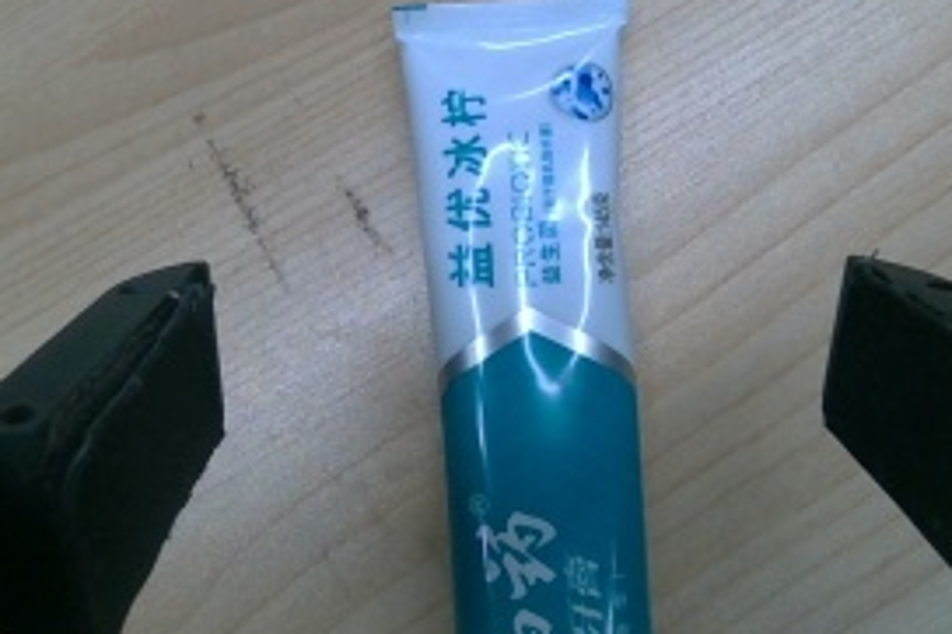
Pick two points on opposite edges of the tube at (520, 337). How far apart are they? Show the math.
Physical size ≈ 3.4 cm
Endpoints: (437, 341), (629, 334)
Size in the image = √((629 − 437)² + (341 − 334)²) = 192 px
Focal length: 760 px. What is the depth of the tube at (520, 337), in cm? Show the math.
Distance from the camera = focal length × physical size ÷ size in the image = 760 × 3.4 ÷ 192 = 13.5 cm
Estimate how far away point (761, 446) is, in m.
0.14
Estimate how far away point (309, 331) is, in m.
0.15
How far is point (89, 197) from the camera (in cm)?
16.3
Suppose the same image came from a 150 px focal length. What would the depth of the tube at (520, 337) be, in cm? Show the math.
Distance from the camera = focal length × physical size ÷ size in the image = 150 × 3.4 ÷ 192 = 2.7 cm
